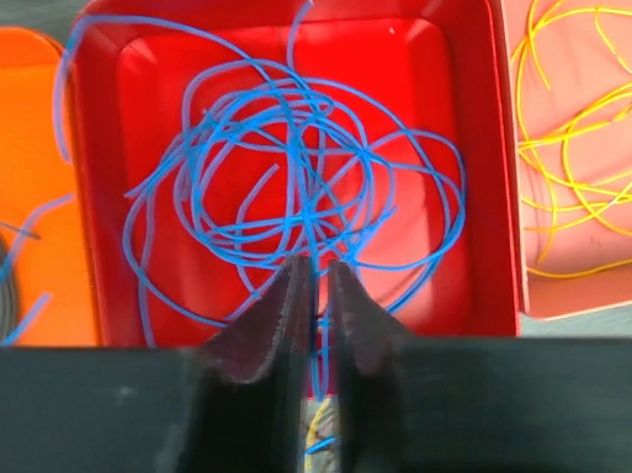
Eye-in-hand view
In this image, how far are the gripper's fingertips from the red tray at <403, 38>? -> about 0.169 metres
